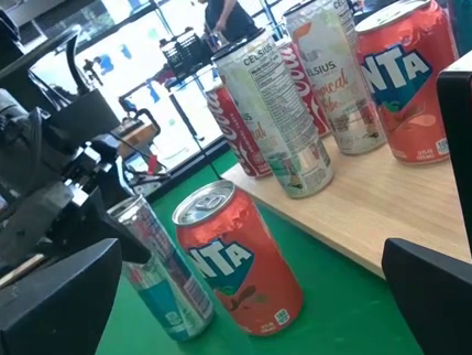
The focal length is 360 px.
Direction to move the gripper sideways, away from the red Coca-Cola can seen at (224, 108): right.
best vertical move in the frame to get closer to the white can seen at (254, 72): up
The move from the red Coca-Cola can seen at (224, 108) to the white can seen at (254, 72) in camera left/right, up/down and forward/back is 25 millimetres right, 4 millimetres up and 105 millimetres back.
